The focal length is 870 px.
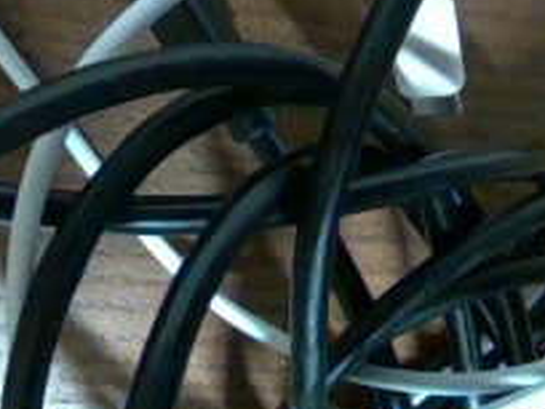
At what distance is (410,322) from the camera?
0.13 metres

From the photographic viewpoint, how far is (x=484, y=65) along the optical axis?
16.1cm

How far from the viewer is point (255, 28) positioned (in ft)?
0.47

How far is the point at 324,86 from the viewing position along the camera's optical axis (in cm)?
11.9

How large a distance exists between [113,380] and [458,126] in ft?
0.24

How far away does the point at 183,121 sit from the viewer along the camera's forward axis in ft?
0.36

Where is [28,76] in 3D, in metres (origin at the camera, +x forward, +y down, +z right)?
(0.127, -0.019, -0.036)

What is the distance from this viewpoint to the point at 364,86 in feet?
0.36

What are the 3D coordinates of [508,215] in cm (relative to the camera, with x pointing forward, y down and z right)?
(13.4, 0.2, 3.3)

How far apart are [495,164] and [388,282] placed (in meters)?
0.03

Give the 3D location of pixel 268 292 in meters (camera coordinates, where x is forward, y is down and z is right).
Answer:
(0.148, 0.015, -0.001)

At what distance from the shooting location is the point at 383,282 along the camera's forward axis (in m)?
0.16

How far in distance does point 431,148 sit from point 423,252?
0.03 meters

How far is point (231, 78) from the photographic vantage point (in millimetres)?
110

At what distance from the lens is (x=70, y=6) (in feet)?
0.43
